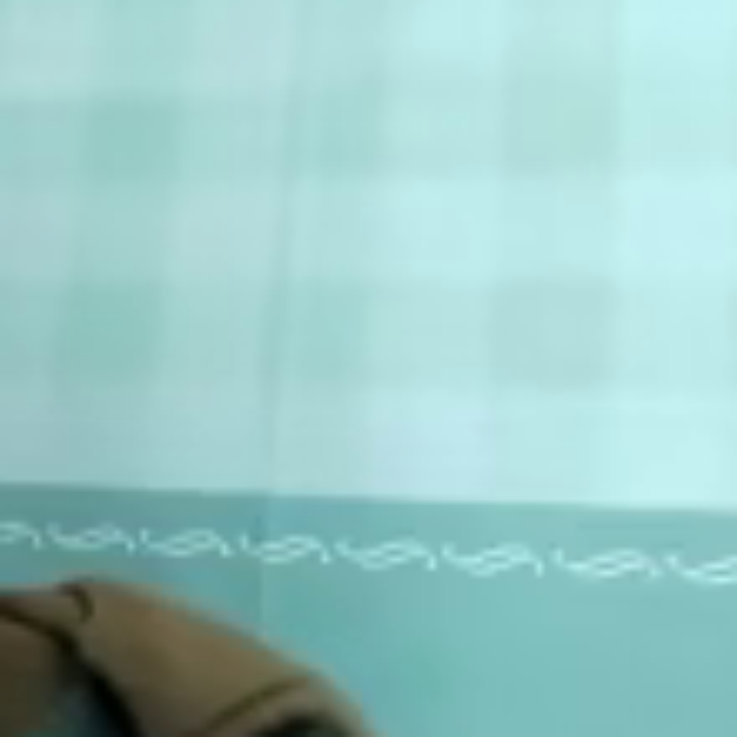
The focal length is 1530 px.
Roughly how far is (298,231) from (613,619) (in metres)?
0.178

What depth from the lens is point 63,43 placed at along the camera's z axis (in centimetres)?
60.8

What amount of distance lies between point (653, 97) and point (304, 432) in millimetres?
170

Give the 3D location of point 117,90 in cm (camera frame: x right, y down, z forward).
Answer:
(-9.8, -11.0, 59.8)

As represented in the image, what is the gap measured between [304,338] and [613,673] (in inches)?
6.15

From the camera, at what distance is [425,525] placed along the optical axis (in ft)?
1.733

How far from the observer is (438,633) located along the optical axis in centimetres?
51.6

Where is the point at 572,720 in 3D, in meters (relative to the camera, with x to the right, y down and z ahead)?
(0.064, 0.112, 0.501)

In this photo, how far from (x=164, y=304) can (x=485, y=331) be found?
4.67 inches

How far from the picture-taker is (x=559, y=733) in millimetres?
500

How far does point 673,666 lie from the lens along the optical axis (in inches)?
19.70

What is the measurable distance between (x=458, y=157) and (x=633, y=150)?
2.37 inches

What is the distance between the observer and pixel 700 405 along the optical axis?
0.526 m

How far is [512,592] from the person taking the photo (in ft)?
1.693

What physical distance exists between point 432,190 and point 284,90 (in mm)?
72

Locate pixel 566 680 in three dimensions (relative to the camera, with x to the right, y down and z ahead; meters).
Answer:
(0.063, 0.100, 0.504)

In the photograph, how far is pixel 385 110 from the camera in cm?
57.7

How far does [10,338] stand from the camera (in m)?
0.573
